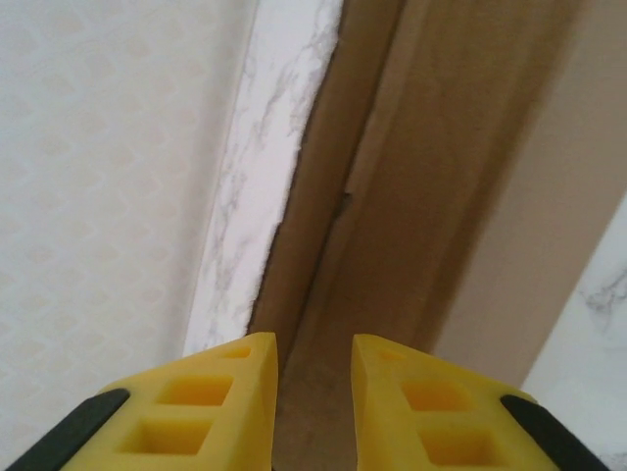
Say whether the surface at <117, 38> is located less than 700 millimetres from the camera that shot this. True or false?

true

Estimate the distance between the camera and the surface at <136, 219>. No need to be exact. Write numbers in words.

five hundred five millimetres

I need the actual distance from the surface at <63, 323> to the surface at <117, 38>, not the on-screen one. No need to be exact. Write numbers in words.

three hundred fifty-four millimetres

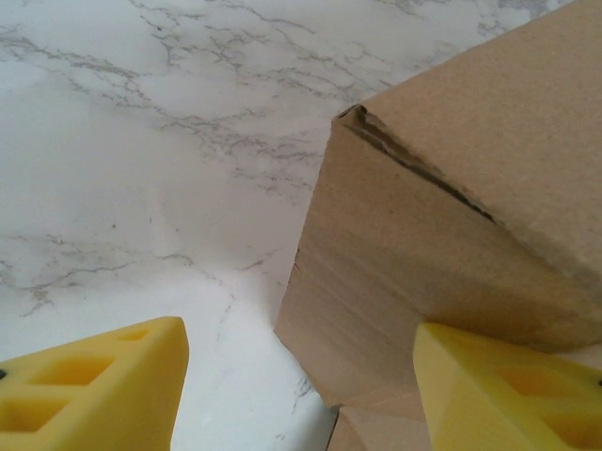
Say whether the surface at <461, 101> is located less than 100 millimetres from the camera that shot this. True or false?

true

Estimate the distance between the camera and the surface at <447, 172>. No need to be exact. Write numbers in words.

sixty-five millimetres

I need the actual distance from the surface at <461, 101> to the surface at <348, 89>, not the on-screen one. No need to be exact. Write numbers in words.

one hundred ninety millimetres

